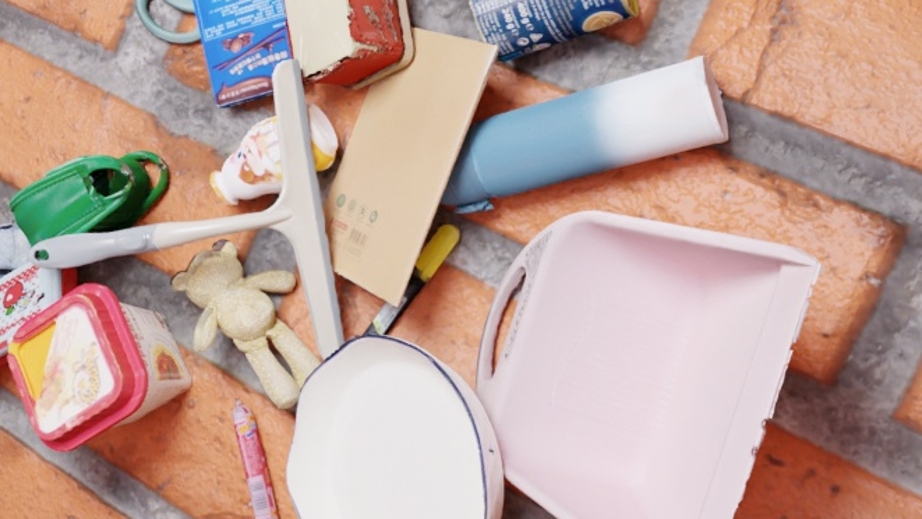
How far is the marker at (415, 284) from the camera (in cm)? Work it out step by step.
Opposite edges: (454, 225), (373, 334)
True size parallel to the image plane ~ 10.8 cm
Size in the image = sqrt((454 - 373)**2 + (334 - 225)**2) = 136 px
Focal length ~ 1280 px
Depth = focal length * true size / size in the image = 1280 * 10.8 / 136 = 101.6 cm
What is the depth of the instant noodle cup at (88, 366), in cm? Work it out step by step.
Opposite edges: (24, 406), (171, 332)
True size parallel to the image plane ~ 14.0 cm
Size in the image = sqrt((171 - 24)**2 + (406 - 332)**2) = 165 px
Depth = focal length * true size / size in the image = 1280 * 14.0 / 165 = 108.6 cm
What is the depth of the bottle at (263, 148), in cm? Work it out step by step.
Opposite edges: (211, 184), (333, 126)
True size parallel to the image plane ~ 11.3 cm
Size in the image = sqrt((333 - 211)**2 + (184 - 126)**2) = 135 px
Depth = focal length * true size / size in the image = 1280 * 11.3 / 135 = 107.1 cm
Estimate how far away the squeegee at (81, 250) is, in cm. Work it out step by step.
Opposite edges: (33, 250), (330, 250)
True size parallel to the image plane ~ 23.7 cm
Size in the image = 330 - 33 = 297 px
Depth = focal length * true size / size in the image = 1280 * 23.7 / 297 = 102.1 cm
